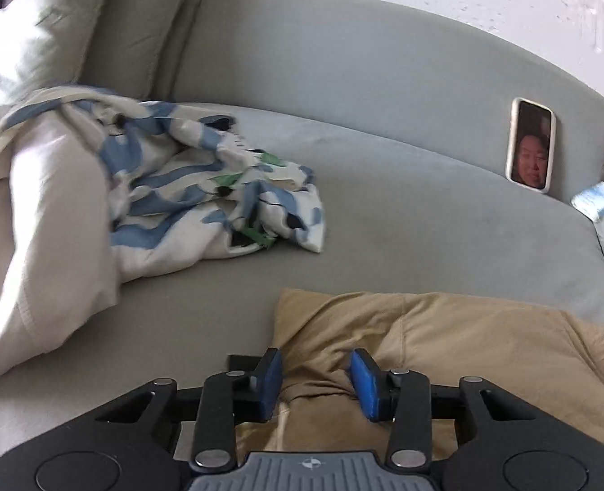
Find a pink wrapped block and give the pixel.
I'd need a view that shows the pink wrapped block, and this one doesn't.

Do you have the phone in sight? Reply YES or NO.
YES.

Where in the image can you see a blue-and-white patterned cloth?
x=201, y=190

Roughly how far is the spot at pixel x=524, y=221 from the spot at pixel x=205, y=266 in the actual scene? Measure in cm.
37.8 cm

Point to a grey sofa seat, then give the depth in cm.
x=422, y=217, 31.9 cm

